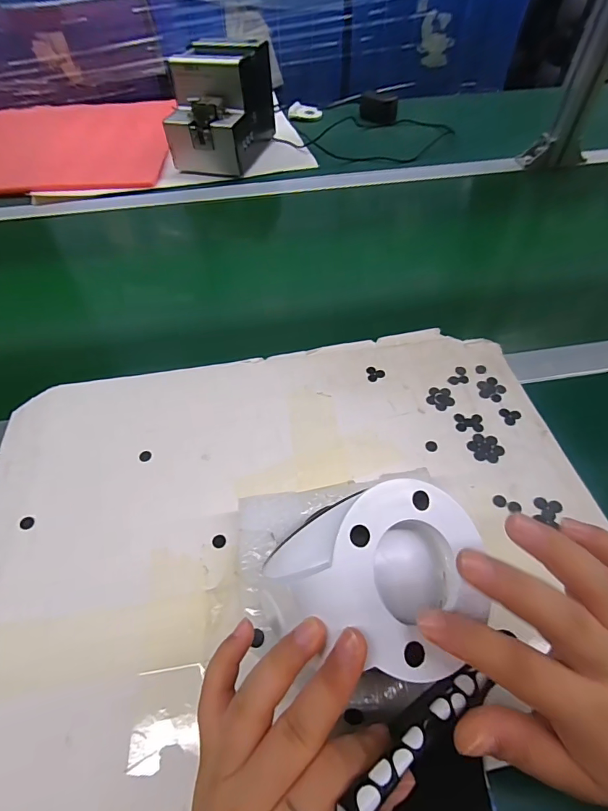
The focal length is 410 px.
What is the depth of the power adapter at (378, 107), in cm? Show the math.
Endpoints: (359, 108), (398, 108)
Real span ≈ 8.0 cm
Span in pixels = 398 − 359 = 39 px
Depth = focal length × real span ÷ span in pixels = 410 × 8.0 ÷ 39 = 84.1 cm
